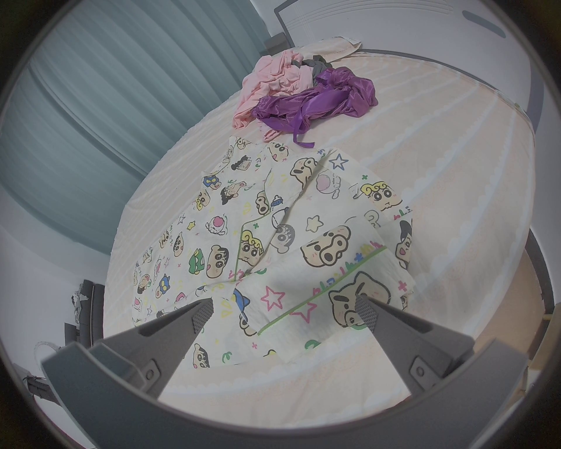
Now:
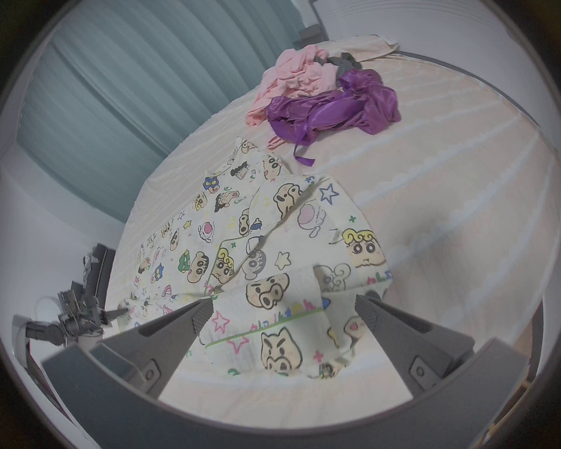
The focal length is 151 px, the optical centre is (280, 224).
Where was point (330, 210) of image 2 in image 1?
[343, 175]
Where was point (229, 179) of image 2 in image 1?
[231, 173]
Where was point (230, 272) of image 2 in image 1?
[260, 251]
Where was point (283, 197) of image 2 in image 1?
[301, 170]
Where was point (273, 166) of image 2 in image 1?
[280, 149]
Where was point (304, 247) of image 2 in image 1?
[331, 207]
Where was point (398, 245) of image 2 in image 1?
[406, 189]
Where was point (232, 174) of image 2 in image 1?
[233, 168]
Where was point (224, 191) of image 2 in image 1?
[229, 184]
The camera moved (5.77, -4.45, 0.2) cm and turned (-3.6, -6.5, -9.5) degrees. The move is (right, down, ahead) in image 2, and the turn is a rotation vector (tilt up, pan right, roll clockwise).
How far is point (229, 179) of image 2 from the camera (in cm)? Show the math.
Match in image 1: (231, 173)
Lens distortion: small
Without the rotation = (231, 173) rotated by (3.6, 6.5, 9.5) degrees = (258, 158)
Disparity in x = 258 - 229 = 29 px
Pixels from centre = 258 - 280 = -22 px
Depth = (focal length * move right - pixels from centre * move ahead) / disparity = (151 * 5.77 - (-22) * 0.2) / 29 = (871.27 - (-4.4)) / 29 = 875.67 / 29 = 30.2 cm
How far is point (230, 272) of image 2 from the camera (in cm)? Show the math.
Match in image 1: (260, 251)
Lens distortion: small
Without the rotation = (260, 251) rotated by (3.6, 6.5, 9.5) degrees = (274, 239)
Disparity in x = 274 - 230 = 44 px
Pixels from centre = 274 - 280 = -6 px
Depth = (focal length * move right - pixels from centre * move ahead) / disparity = (151 * 5.77 - (-6) * 0.2) / 44 = (871.27 - (-1.2)) / 44 = 872.47 / 44 = 19.8 cm
